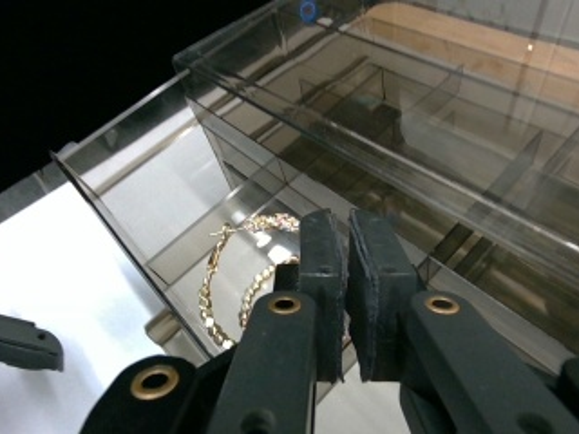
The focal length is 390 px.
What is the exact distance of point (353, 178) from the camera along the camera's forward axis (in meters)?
0.14

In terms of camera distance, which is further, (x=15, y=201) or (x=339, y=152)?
(x=15, y=201)

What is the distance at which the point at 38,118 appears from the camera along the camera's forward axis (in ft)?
2.91

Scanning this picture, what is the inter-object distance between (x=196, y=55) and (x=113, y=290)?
0.15 m

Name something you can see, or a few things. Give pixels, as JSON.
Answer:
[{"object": "chain", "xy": [208, 292]}]

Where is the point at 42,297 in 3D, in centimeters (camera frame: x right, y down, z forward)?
(-15.7, 5.1, 25.6)

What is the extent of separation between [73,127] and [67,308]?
82.2 cm

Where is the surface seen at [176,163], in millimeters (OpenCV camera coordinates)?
(-88, -42, 313)

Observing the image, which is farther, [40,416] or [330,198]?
[40,416]

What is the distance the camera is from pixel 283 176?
168 millimetres

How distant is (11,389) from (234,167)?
173 millimetres

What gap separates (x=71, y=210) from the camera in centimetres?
30.5

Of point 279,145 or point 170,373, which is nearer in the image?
point 170,373

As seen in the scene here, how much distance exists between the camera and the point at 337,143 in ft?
0.44

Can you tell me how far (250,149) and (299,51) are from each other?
0.08 m

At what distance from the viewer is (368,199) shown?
141 millimetres

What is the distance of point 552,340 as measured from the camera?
0.10 metres

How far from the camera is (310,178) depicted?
15.6 centimetres
